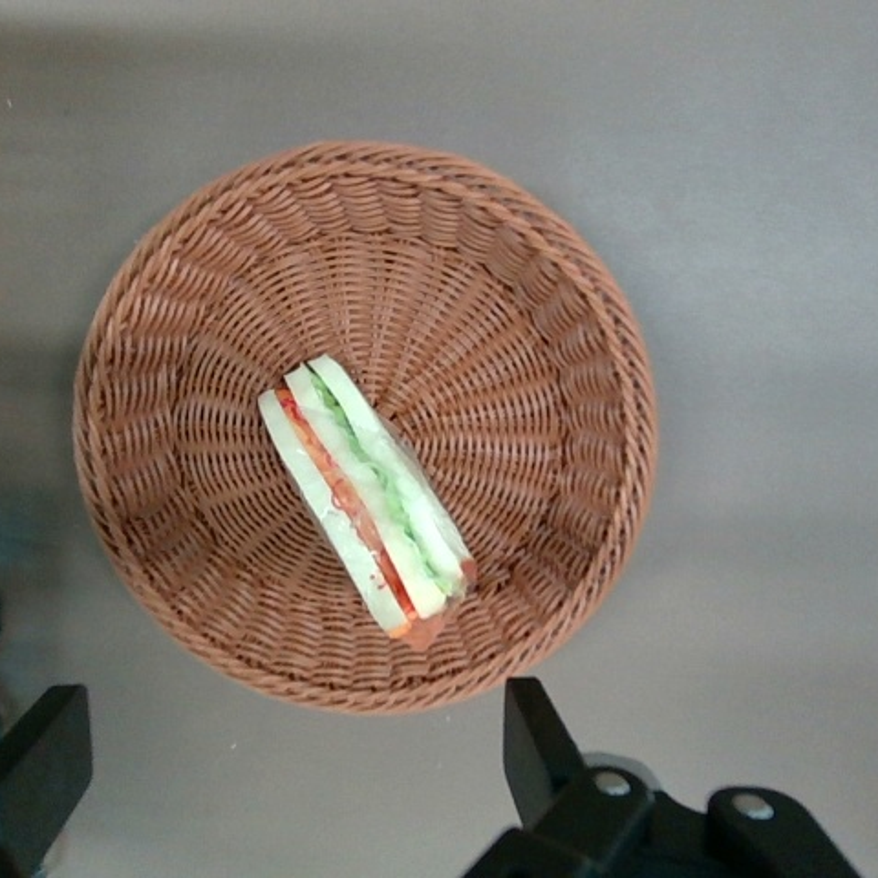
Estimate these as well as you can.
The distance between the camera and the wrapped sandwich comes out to 305 mm.
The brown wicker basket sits 380 mm from the camera.
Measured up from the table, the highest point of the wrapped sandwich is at 132 mm.
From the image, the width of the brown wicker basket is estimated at 289 mm.
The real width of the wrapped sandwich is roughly 53 mm.
